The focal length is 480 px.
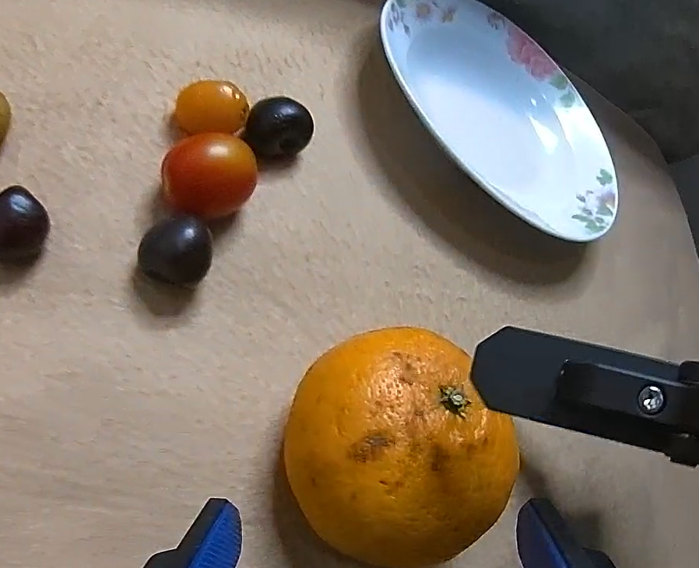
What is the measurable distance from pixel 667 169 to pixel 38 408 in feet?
1.956

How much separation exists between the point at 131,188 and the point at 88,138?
32mm

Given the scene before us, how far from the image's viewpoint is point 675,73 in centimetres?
31.6

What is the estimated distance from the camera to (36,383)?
0.136 m

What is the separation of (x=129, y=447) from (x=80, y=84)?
15.6cm

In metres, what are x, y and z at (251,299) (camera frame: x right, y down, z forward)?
(-0.039, 0.005, 0.186)

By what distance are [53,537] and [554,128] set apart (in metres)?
0.370

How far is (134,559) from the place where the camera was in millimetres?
129

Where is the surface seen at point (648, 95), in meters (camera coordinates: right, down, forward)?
(0.261, -0.187, 0.350)

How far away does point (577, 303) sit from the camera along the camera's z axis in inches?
11.50

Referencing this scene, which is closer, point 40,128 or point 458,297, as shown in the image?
point 40,128

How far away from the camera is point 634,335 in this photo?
0.323 meters

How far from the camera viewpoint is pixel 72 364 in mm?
144

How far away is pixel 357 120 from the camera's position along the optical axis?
0.800ft

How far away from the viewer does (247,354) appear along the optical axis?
0.177 meters

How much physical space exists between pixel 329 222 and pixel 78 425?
134 millimetres

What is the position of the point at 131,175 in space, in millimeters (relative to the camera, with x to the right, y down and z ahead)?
(-87, -47, 177)

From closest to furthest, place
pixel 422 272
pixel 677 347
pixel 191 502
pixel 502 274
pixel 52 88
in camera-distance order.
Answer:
1. pixel 191 502
2. pixel 52 88
3. pixel 422 272
4. pixel 502 274
5. pixel 677 347

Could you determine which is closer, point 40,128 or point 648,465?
point 40,128

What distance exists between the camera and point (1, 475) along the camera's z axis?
0.118m

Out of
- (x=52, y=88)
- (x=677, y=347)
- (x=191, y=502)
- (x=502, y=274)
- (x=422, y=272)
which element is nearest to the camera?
(x=191, y=502)

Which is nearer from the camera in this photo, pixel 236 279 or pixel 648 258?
pixel 236 279

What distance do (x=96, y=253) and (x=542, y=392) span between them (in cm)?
15.8
